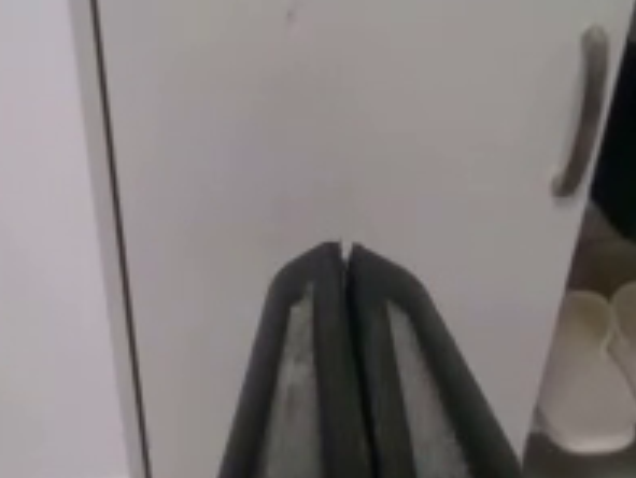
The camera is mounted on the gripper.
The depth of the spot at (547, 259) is 583 millimeters.
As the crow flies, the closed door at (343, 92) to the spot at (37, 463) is 664 millimeters.
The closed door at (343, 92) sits 493 millimeters from the camera.
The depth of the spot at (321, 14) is 467 millimeters.
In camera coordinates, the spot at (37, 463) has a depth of 1018 millimeters.
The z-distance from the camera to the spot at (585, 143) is 529 millimeters.
